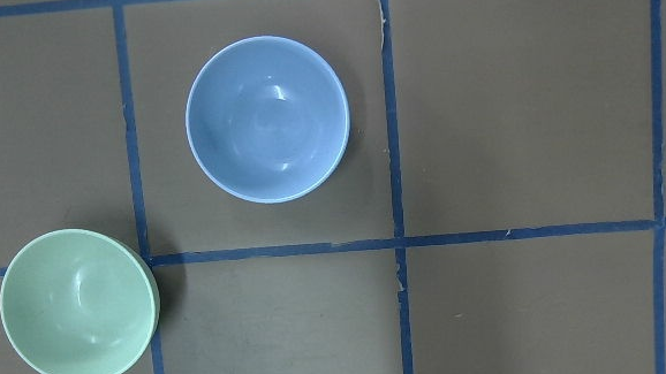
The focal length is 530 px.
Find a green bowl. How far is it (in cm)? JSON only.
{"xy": [77, 294], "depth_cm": 50.2}
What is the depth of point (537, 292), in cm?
50.5
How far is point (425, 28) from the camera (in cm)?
48.3
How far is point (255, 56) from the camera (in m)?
0.45
